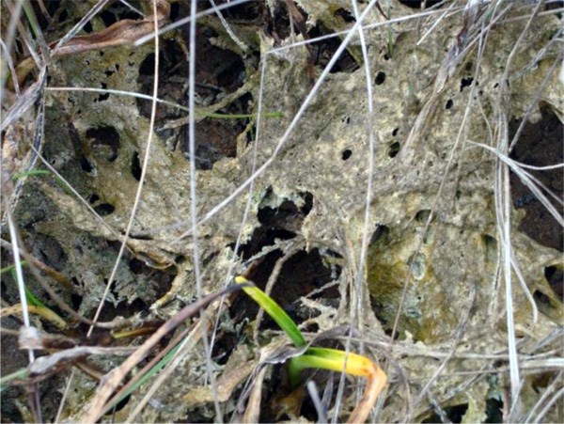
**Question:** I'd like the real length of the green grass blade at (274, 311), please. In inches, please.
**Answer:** Best guess, 1.3 inches.

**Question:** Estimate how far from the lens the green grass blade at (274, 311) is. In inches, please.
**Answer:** Somewhere near 15.6 inches.

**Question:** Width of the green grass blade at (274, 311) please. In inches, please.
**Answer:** Looks like 0.2 inches.

